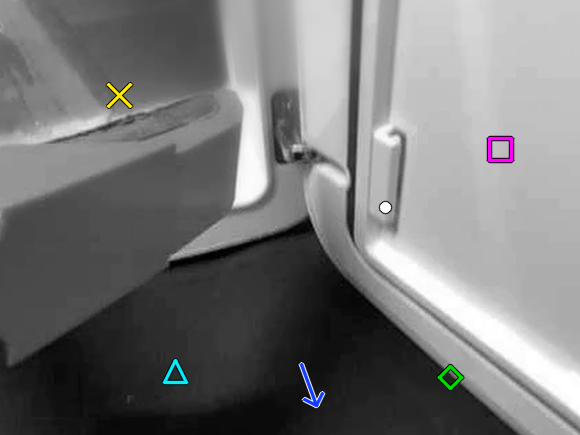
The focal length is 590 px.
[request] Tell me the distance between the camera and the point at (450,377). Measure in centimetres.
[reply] 21.7 cm.
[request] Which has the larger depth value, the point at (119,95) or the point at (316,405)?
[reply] The point at (119,95).
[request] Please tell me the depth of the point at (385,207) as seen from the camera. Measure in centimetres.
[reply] 19.4 cm.
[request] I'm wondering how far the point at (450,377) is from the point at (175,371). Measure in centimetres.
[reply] 9.7 cm.
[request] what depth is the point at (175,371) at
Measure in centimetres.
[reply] 22.2 cm.
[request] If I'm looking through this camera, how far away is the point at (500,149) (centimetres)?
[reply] 15.4 cm.
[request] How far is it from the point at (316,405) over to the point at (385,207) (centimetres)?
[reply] 7.3 cm.
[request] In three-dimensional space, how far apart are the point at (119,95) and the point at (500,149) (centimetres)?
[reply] 20.9 cm.
